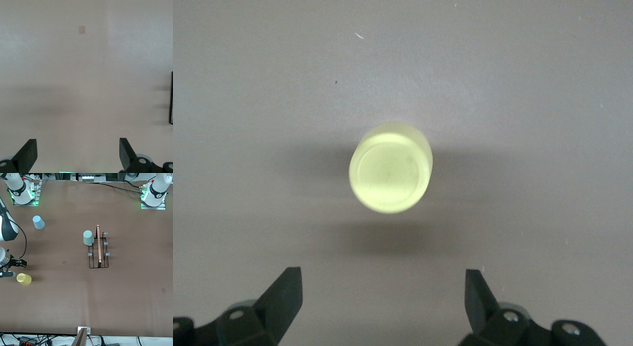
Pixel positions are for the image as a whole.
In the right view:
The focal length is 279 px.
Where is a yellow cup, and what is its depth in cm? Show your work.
Position in the image: (390, 169)
Edge pixels: (355, 149), (427, 185)
Size in pixels = sqrt((427 - 355)^2 + (185 - 149)^2) = 80 px
Physical size: about 5.6 cm
Distance = focal length * physical size / size in pixels = 279 * 5.6 / 80 = 19.5 cm
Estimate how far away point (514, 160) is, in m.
0.27
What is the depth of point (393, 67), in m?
0.26
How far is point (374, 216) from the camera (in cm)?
28.3
